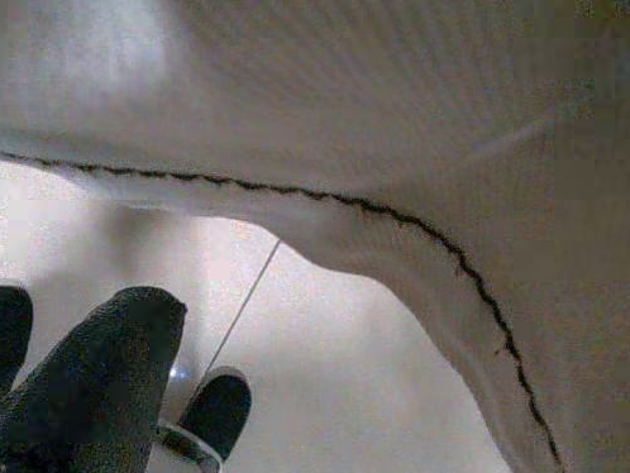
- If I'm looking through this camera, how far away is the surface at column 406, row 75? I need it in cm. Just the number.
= 5.6
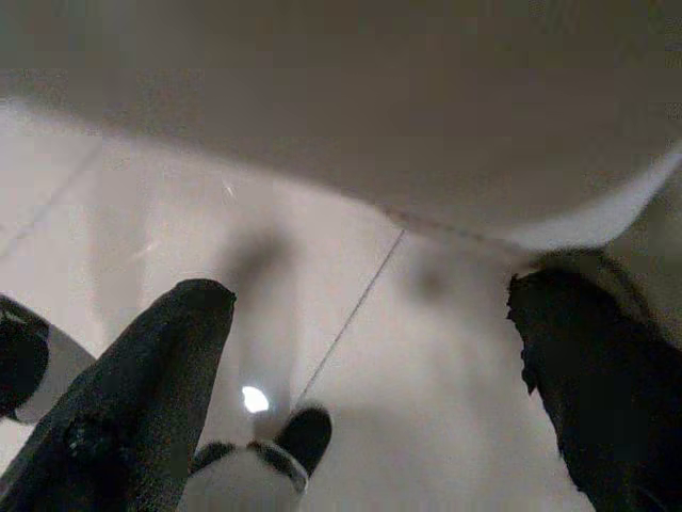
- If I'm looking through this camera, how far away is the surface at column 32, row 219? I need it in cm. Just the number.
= 76.3
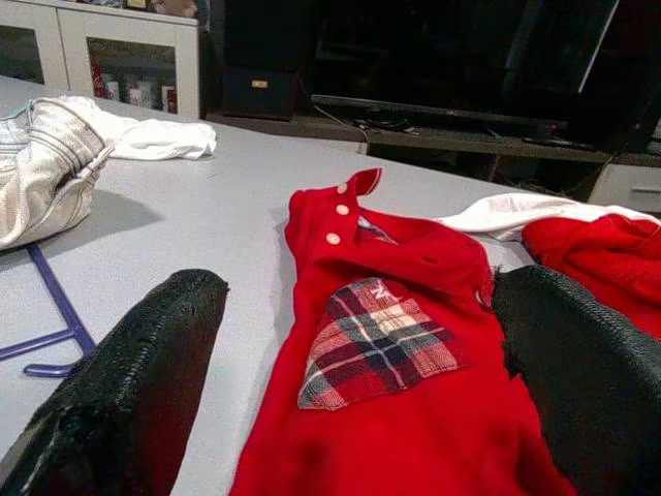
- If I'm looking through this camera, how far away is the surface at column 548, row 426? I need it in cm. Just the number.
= 7.9
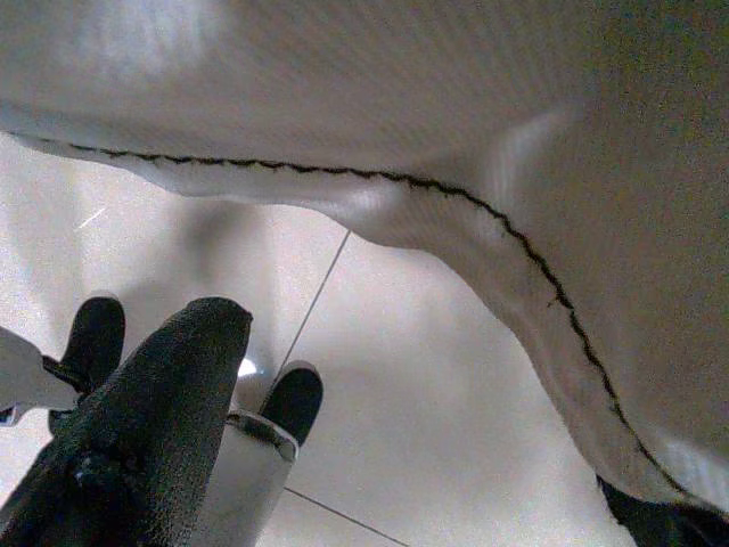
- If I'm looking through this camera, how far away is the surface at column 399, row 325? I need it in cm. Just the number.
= 63.0
